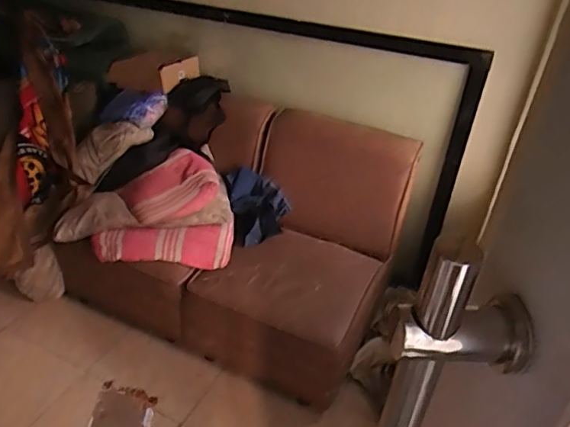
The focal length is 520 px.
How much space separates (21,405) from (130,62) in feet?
4.478

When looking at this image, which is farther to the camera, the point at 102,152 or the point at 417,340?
the point at 102,152

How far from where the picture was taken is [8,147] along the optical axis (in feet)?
6.585

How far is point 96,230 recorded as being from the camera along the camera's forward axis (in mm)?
1781

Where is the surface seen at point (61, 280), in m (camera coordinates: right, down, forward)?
(-0.856, 0.259, 1.938)

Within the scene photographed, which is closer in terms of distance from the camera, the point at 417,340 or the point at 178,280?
the point at 417,340

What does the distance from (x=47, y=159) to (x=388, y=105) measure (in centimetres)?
146.4

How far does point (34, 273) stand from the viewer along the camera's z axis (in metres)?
1.905

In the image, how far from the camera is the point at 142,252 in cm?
175.8

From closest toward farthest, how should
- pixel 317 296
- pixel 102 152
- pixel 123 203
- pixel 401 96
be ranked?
pixel 317 296
pixel 123 203
pixel 102 152
pixel 401 96

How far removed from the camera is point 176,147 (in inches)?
78.11

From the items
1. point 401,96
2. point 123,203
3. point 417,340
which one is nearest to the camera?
point 417,340

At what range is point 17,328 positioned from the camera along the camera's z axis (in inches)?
72.75

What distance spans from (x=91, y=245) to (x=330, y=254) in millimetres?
841

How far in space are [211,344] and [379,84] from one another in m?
1.309

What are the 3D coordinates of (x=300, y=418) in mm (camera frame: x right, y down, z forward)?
(46, 635, 1619)

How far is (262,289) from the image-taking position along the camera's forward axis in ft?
5.366

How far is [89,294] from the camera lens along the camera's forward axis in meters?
1.935

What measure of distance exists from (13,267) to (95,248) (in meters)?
0.382

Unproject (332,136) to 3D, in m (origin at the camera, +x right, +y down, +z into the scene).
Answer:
(0.176, -0.290, 1.963)

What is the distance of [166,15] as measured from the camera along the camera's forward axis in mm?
2201

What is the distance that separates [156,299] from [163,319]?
8.3 centimetres
